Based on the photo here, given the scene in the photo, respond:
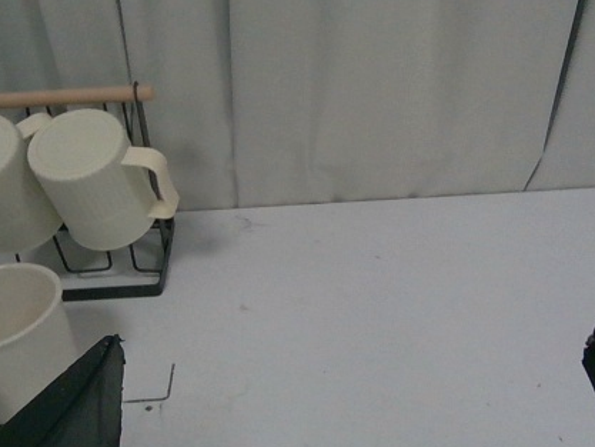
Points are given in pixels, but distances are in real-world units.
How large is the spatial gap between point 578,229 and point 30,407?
627 millimetres

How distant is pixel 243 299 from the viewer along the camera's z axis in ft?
1.696

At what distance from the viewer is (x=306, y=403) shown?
16.39 inches

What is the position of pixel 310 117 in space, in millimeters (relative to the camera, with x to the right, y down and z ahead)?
(13, -107, 573)

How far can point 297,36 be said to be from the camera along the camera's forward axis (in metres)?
0.512

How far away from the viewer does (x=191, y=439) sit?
391 millimetres

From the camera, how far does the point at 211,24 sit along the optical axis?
0.505m

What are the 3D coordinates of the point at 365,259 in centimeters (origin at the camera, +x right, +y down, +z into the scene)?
(6.8, 3.5, 56.7)

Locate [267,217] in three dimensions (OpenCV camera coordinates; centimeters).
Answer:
(-3.4, -0.7, 63.6)

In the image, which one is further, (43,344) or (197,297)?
(197,297)

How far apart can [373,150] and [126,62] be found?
10.51 inches

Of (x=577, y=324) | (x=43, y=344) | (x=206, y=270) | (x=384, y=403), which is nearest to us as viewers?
(x=43, y=344)

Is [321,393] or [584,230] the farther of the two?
[584,230]

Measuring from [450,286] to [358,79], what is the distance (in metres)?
0.216

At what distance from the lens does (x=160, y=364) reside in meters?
0.449

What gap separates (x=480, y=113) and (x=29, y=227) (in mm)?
445

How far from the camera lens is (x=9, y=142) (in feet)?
1.378

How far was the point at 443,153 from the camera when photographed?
62.4 cm

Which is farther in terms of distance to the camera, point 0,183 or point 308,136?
point 308,136

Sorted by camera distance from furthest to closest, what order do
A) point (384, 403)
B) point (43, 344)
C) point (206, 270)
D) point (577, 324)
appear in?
point (206, 270), point (577, 324), point (384, 403), point (43, 344)

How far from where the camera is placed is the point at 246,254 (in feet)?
1.891

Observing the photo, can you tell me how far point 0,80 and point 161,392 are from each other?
328 millimetres

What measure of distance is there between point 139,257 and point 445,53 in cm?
35.7
